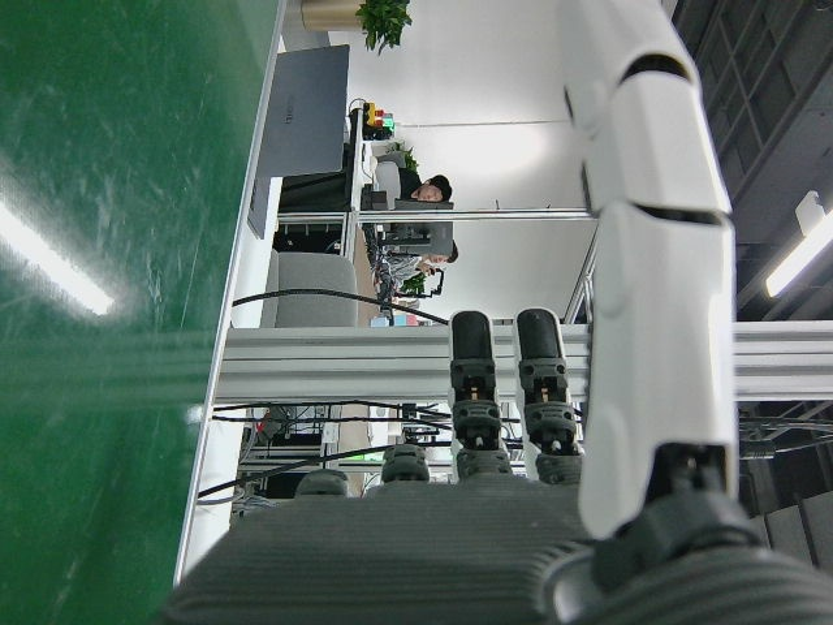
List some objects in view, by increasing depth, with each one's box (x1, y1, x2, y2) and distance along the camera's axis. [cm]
- white ceiling light: [0, 201, 113, 315], 19.1 cm
- aluminum profile beam: [216, 322, 833, 404], 48.9 cm
- gray laptop: [249, 46, 349, 238], 118.1 cm

